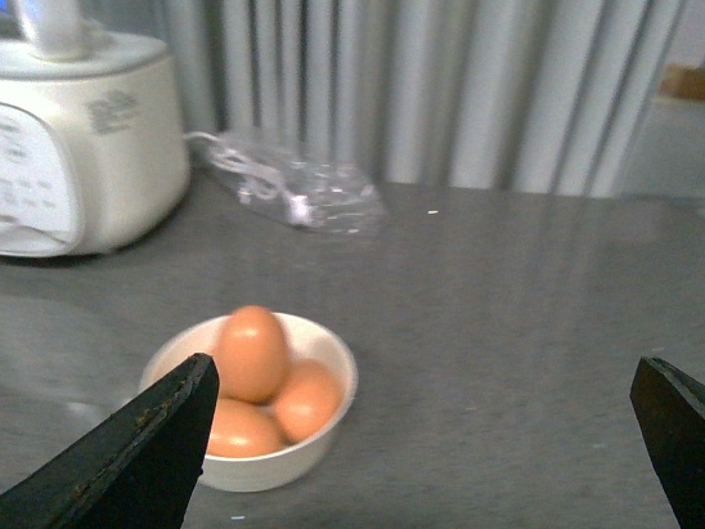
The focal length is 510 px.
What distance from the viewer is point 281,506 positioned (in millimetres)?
284

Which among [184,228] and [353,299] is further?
[184,228]

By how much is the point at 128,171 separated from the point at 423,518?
14.22 inches

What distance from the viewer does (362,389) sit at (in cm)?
36.1

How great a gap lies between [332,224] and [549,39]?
35.9 centimetres

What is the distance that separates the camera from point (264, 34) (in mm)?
602

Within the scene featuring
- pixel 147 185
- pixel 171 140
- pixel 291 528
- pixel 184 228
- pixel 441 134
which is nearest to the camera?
pixel 291 528

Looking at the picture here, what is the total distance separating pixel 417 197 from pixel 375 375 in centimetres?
34.2

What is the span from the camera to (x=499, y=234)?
0.584 meters

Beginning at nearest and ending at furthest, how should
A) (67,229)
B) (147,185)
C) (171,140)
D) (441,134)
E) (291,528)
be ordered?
(291,528) → (67,229) → (147,185) → (171,140) → (441,134)

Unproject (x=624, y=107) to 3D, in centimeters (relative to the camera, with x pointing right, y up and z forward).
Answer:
(34.8, 20.1, 63.2)

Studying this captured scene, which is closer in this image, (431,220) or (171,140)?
(171,140)

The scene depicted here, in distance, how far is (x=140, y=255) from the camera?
19.70 inches

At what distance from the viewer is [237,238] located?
0.539m

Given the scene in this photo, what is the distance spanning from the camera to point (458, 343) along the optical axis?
41.1 cm

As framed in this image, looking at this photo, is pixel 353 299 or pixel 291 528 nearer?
pixel 291 528

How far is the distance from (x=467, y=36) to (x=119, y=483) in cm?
65.7

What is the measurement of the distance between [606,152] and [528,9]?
0.722 ft

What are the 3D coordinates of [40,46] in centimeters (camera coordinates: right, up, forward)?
(-23.5, 16.4, 39.1)

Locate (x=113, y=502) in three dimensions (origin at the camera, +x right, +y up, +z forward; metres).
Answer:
(-0.032, -0.032, 0.070)

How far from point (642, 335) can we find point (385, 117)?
41.7 centimetres

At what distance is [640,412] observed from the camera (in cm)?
9.8

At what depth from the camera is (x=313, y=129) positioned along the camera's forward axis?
67.2 centimetres
